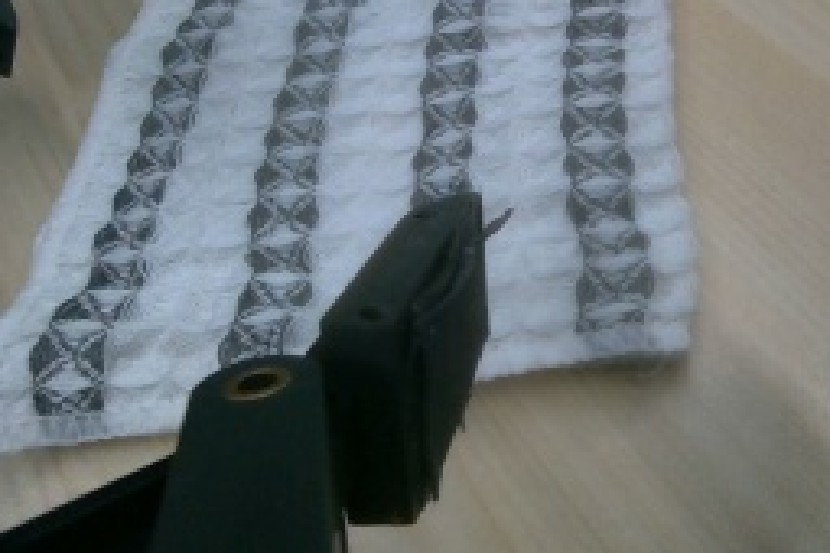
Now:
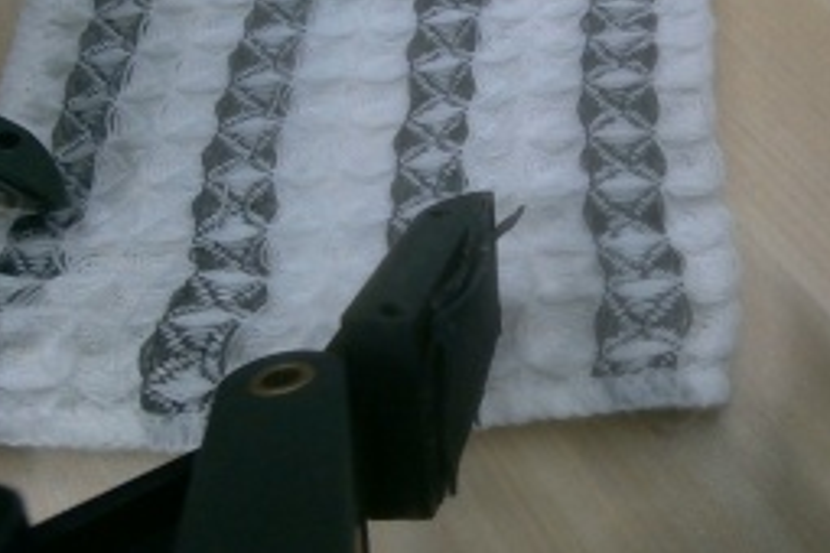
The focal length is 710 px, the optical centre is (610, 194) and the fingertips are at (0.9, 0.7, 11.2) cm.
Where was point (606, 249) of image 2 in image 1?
[586, 236]
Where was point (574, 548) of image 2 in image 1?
[568, 478]
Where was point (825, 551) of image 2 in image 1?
[793, 488]
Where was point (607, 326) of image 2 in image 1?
[586, 294]
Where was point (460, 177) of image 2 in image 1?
[467, 186]
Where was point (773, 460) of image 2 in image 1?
[732, 401]
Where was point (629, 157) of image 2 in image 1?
[604, 162]
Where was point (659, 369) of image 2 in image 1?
[629, 323]
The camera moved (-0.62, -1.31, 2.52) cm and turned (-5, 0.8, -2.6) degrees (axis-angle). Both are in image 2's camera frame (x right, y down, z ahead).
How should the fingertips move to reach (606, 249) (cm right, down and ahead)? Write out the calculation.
In image 1: (586, 236)
Lens distortion: small
Corrected for the turn = (586, 236) rotated by (5, -0.8, 2.6) degrees = (576, 173)
Parallax in y = 173 - 249 = -76 px
Pixels from centre = 173 - 194 = -21 px
Depth = (focal length * move down - pixels from centre * move ahead) / parallax = (710 * (-1.31) - (-21) * 2.52) / (-76) = (-930.1 - (-52.92)) / (-76) = -877.18 / (-76) = 11.5 cm
Right of the camera = (x - centre x) * depth / focal length = (606 - 610) * 11.5 / 710 = -0.1 cm
Down from the camera = (y - centre y) * depth / focal length = (249 - 194) * 11.5 / 710 = 0.9 cm
From the fingertips = (right, down, depth) - fingertips = (-0.1, 0.9, 11.5) - (0.9, 0.7, 11.2) = (-1.0, 0.2, 0.3) cm
Is that point where the fingertips would close? yes
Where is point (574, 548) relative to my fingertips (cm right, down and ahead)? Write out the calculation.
In image 1: (568, 478)
Lens distortion: small
Corrected for the turn = (568, 478) rotated by (5, -0.8, 2.6) degrees = (548, 406)
Parallax in y = 406 - 548 = -142 px
Pixels from centre = 406 - 194 = 212 px
Depth = (focal length * move down - pixels from centre * move ahead) / parallax = (710 * (-1.31) - 212 * 2.52) / (-142) = (-930.1 - 534.24) / (-142) = -1464.34 / (-142) = 10.3 cm
Right of the camera = (x - centre x) * depth / focal length = (574 - 610) * 10.3 / 710 = -0.5 cm
Down from the camera = (y - centre y) * depth / focal length = (548 - 194) * 10.3 / 710 = 5.1 cm
From the fingertips = (right, down, depth) - fingertips = (-0.5, 5.1, 10.3) - (0.9, 0.7, 11.2) = (-1.4, 4.4, -0.9) cm
Is that point where the fingertips would close? no
